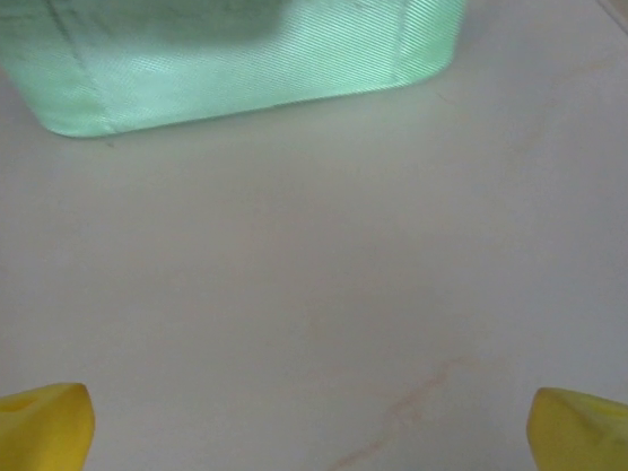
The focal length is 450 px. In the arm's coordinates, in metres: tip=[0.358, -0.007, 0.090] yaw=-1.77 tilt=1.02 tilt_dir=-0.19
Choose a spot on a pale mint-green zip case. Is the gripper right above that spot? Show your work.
Pale mint-green zip case: at (241, 59)
Spot straight below the gripper: (314, 454)
Error right in the image ≈ -0.035 m
Error up in the image ≈ 0.173 m
Image right, in the arm's axes = (cos(yaw), sin(yaw)) = (cos(-1.77), sin(-1.77)) = (-0.198, -0.980)
Image up, in the arm's axes = (-sin(yaw), cos(yaw)) = (0.980, -0.198)
Move = error right * image right + error up * image up = -0.035 * (-0.198, -0.980) + 0.173 * (0.980, -0.198) = (0.176, 0.000) m
New position = tip + move = (0.358, -0.007) + (0.176, 0.000) = (0.534, -0.007) m
Length of the move = sqrt(0.176^2 + 0.000^2) = 0.176 m
Lined up (within 0.02 m)? 0.176 >= 0.02, so no
